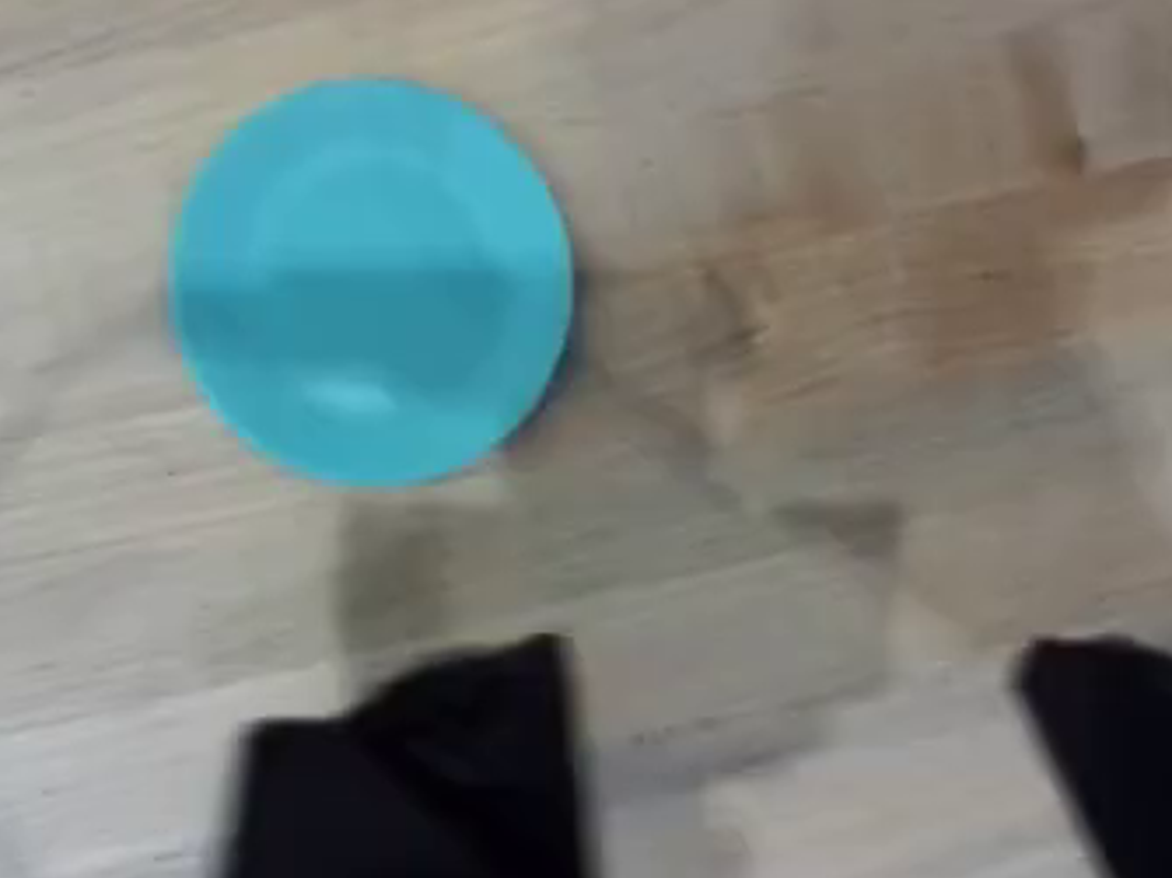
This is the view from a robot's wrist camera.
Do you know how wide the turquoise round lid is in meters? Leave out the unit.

0.116

